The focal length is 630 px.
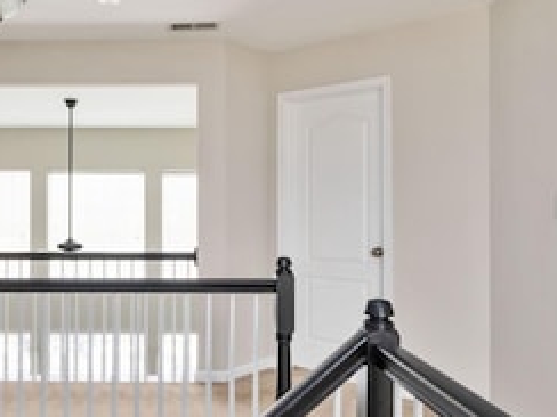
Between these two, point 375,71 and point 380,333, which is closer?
point 380,333

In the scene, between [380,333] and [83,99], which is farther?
[83,99]

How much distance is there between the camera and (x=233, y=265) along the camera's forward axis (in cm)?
441

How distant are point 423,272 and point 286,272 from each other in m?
1.68

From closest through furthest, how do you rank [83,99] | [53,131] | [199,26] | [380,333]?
1. [380,333]
2. [199,26]
3. [83,99]
4. [53,131]

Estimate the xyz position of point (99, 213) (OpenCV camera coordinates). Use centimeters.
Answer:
(-231, 6, 776)

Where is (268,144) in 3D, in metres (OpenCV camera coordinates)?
(-0.11, -0.46, 4.67)

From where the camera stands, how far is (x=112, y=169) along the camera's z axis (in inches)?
303

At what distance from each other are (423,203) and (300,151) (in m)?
0.93

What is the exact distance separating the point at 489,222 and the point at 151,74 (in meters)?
2.30

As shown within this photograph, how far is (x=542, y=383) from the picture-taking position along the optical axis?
134 inches

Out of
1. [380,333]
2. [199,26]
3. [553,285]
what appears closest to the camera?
[380,333]

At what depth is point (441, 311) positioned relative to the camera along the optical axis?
407 cm

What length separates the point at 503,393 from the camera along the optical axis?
3.76 m

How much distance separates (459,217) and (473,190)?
0.58ft

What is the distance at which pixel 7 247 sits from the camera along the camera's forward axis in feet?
24.7

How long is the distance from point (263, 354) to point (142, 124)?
3.80 metres

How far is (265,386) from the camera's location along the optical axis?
4.28 meters

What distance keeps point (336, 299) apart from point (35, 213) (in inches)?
182

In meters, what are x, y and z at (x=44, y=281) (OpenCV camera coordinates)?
(-0.96, 0.30, 2.43)

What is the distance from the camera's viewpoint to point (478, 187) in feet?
13.1

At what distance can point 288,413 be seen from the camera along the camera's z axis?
1230 millimetres
